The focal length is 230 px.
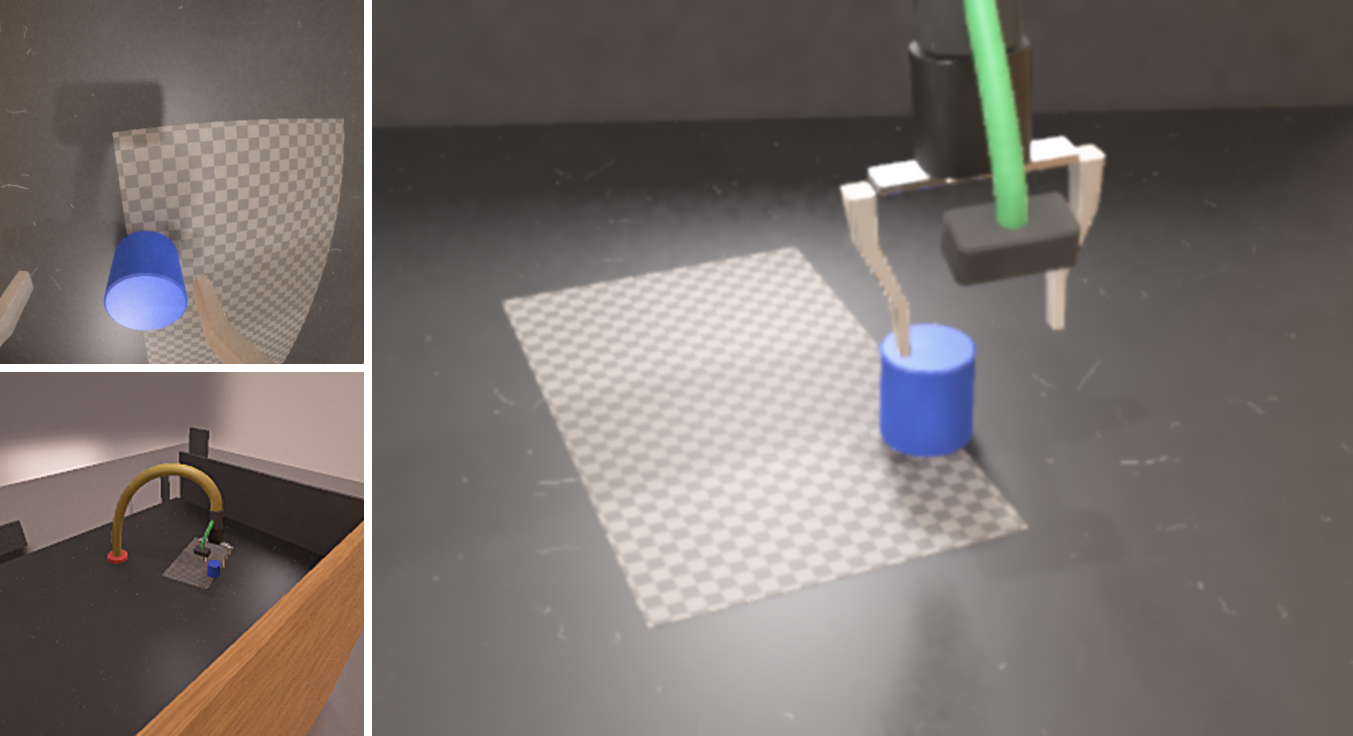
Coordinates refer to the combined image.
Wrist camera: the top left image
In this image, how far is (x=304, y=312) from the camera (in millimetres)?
239

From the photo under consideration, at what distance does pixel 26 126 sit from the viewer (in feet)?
0.467

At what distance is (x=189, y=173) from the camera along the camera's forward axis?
170 mm

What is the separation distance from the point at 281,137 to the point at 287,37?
0.083 m

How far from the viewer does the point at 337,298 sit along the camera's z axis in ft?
0.810

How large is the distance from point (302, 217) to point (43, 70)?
24.7cm

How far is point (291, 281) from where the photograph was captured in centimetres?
21.7

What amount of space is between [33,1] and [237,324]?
1.190ft

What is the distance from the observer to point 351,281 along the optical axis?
0.243m

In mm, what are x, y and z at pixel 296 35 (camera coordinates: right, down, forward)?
(103, -119, 155)

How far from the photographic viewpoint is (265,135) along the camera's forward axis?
172 mm

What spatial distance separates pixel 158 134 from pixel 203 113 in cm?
3.5

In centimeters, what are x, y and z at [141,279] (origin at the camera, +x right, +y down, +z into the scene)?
(-2.2, 5.6, 12.3)

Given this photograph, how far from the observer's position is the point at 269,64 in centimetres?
15.8

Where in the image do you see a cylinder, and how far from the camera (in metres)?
[146, 282], 0.125 metres
